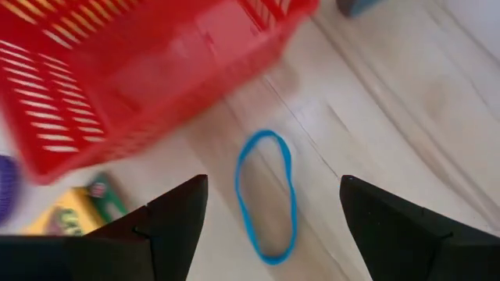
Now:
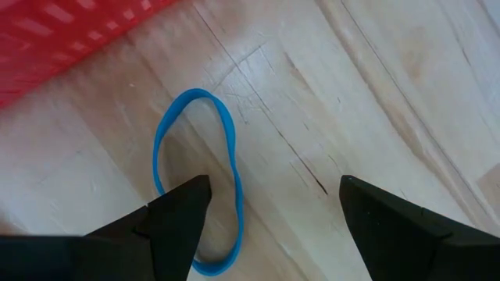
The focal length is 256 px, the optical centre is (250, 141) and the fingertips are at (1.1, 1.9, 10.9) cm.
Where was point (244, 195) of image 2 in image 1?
[299, 207]
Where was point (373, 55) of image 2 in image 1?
[399, 104]
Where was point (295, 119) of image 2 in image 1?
[335, 150]
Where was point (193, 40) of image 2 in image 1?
[264, 98]
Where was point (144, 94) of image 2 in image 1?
[231, 134]
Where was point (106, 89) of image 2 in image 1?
[208, 131]
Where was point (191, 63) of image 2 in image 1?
[262, 113]
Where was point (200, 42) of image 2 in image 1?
[268, 99]
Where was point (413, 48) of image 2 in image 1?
[433, 96]
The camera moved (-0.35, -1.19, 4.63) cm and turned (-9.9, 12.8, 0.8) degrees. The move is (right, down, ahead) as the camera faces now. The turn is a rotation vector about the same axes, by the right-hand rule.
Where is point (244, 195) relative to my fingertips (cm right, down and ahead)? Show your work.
Match in image 1: (299, 207)
Lens distortion: small
With the camera's turn undone = (299, 207) rotated by (9.9, -12.8, -0.8) degrees = (241, 160)
Parallax in y = 160 − 195 = -35 px
Pixels from centre = 160 − 141 = 19 px
Depth = (focal length × move down − pixels from centre × move ahead) ÷ parallax = (256 × (-1.19) − 19 × 4.63) ÷ (-35) = (-304.64 − 87.97) ÷ (-35) = -392.61 ÷ (-35) = 11.2 cm
Right of the camera = (x − centre x) × depth ÷ focal length = (244 − 250) × 11.2 ÷ 256 = -0.3 cm
Down from the camera = (y − centre y) × depth ÷ focal length = (195 − 141) × 11.2 ÷ 256 = 2.4 cm
Offset = (right, down, depth) − fingertips = (-0.3, 2.4, 11.2) − (1.1, 1.9, 10.9) = (-1.4, 0.5, 0.3) cm
Between the fingers? yes
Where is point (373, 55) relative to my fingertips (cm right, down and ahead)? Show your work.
Match in image 1: (399, 104)
Lens distortion: small
With the camera's turn undone = (399, 104) rotated by (9.9, -12.8, -0.8) degrees = (333, 61)
Parallax in x = 333 − 373 = -40 px
Pixels from centre = 333 − 250 = 83 px
Depth = (focal length × move right − pixels from centre × move ahead) ÷ parallax = (256 × (-0.35) − 83 × 4.63) ÷ (-40) = (-89.6 − 384.29) ÷ (-40) = -473.89 ÷ (-40) = 11.8 cm
Right of the camera = (x − centre x) × depth ÷ focal length = (373 − 250) × 11.8 ÷ 256 = 5.7 cm
Down from the camera = (y − centre y) × depth ÷ focal length = (55 − 141) × 11.8 ÷ 256 = -4.0 cm
Offset = (right, down, depth) − fingertips = (5.7, -4.0, 11.8) − (1.1, 1.9, 10.9) = (4.6, -5.9, 0.9) cm
Between the fingers? no
